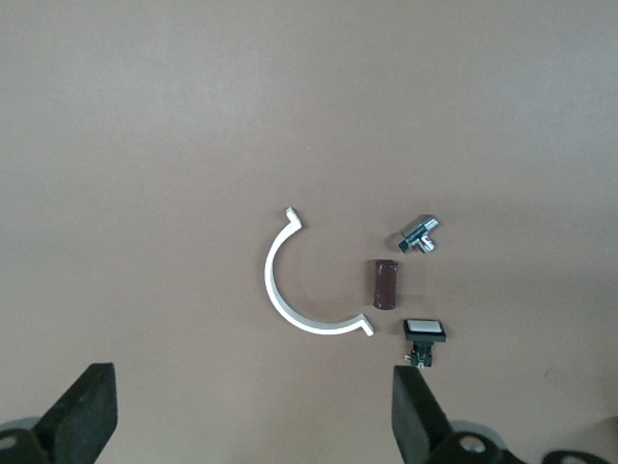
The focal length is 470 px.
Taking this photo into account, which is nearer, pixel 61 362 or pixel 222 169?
pixel 222 169

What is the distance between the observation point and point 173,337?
0.68 m

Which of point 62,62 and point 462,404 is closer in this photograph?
point 62,62

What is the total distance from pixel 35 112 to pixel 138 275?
0.878 feet

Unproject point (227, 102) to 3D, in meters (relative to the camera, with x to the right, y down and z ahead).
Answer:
(-0.107, -0.170, 0.605)

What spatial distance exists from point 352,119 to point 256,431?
0.47m

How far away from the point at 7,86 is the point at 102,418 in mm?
644

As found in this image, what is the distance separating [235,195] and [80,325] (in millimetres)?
308

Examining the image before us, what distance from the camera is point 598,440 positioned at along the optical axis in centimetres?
66.8

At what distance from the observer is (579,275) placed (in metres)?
0.62

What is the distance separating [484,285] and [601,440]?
0.27 m

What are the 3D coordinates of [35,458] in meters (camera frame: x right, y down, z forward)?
(-0.063, 0.052, 0.106)

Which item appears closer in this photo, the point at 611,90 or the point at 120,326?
the point at 611,90

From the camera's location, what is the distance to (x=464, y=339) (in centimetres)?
65.1

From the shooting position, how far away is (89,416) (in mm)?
130

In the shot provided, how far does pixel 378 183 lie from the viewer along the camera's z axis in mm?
615

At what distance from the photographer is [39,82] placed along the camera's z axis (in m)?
0.61

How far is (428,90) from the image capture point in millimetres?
589

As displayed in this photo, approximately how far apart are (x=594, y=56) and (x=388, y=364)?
46.7 centimetres

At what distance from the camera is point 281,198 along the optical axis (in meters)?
0.63

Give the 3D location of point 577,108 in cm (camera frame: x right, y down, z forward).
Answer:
(32.8, -15.2, 58.3)
